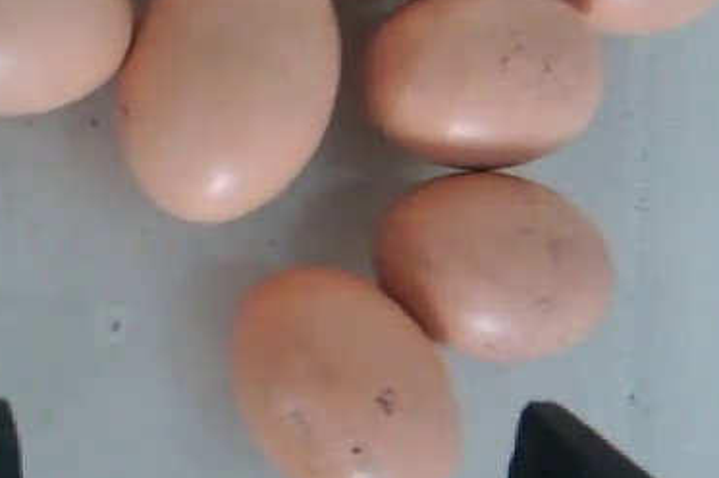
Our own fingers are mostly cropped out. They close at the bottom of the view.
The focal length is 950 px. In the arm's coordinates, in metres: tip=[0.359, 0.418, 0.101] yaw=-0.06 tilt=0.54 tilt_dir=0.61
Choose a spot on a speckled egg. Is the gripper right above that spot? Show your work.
Speckled egg: pixel (346, 392)
Where the gripper would land: (74, 345)
Error right in the image ~ 0.041 m
Error up in the image ~ -0.005 m
Image right, in the arm's axes = (cos(yaw), sin(yaw)) = (cos(-0.06), sin(-0.06)) = (0.998, -0.060)
Image up, in the arm's axes = (-sin(yaw), cos(yaw)) = (0.060, 0.998)
Move = error right * image right + error up * image up = 0.041 * (0.998, -0.060) + (-0.005) * (0.060, 0.998) = (0.041, -0.007) m
Target = tip + move = (0.359, 0.418) + (0.041, -0.007) = (0.400, 0.411) m
Distance to move = sqrt(0.041**2 + (-0.007)**2) = 0.042 m
Lined up (within 0.02 m)? 0.042 >= 0.02, so no
